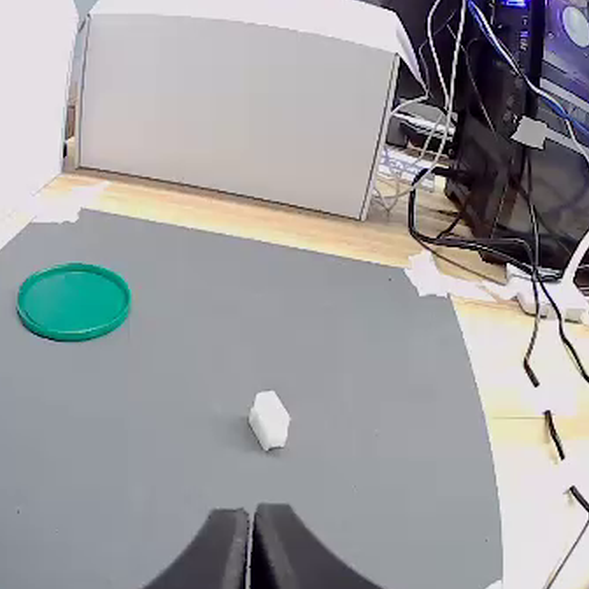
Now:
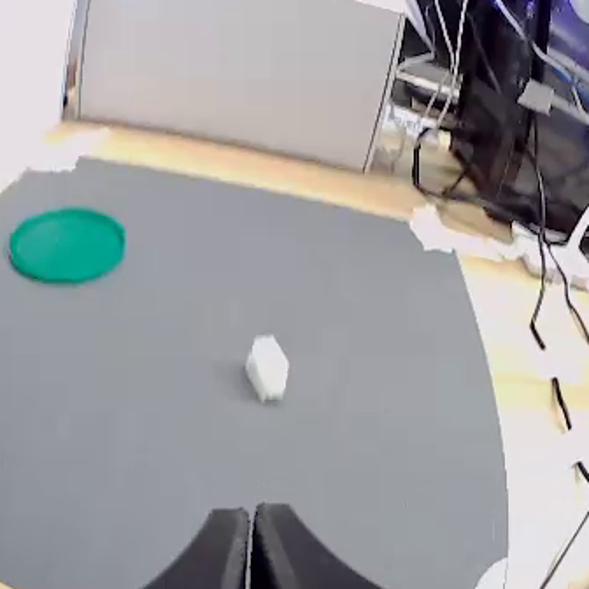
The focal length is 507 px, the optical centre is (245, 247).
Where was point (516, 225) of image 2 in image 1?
[510, 265]
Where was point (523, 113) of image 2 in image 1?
[517, 149]
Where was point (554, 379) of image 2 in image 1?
[548, 412]
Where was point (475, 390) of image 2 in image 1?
[469, 429]
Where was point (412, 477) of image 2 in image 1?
[408, 513]
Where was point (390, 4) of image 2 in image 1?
[384, 44]
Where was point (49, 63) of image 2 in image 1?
[48, 113]
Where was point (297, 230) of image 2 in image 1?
[296, 282]
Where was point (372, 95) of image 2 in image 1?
[367, 141]
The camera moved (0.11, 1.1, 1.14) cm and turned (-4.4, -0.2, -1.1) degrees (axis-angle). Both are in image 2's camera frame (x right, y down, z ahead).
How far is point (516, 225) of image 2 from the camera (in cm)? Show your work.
Same point in image 1: (510, 265)
Lens distortion: too large to triangulate
Estimated depth ≈ 44.0 cm
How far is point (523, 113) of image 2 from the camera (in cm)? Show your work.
Same point in image 1: (517, 149)
Lens distortion: too large to triangulate
Estimated depth ≈ 40.7 cm
